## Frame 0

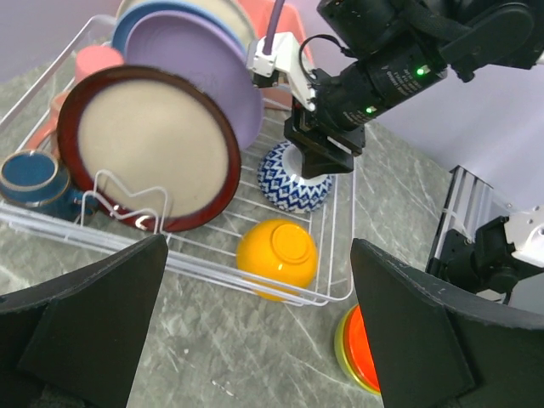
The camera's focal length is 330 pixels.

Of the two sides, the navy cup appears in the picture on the left.
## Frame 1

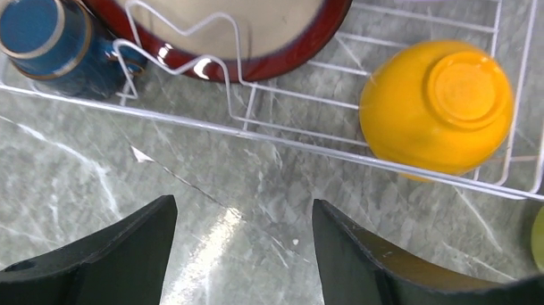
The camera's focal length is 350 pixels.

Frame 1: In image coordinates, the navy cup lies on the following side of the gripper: left.
